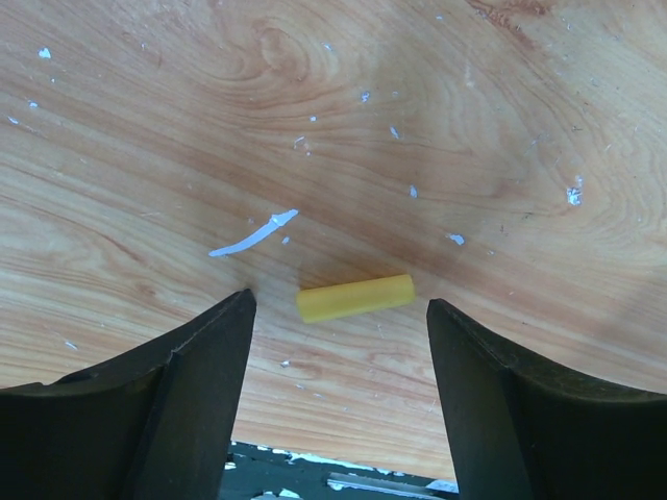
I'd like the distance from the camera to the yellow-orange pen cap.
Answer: Around 15.0 centimetres.
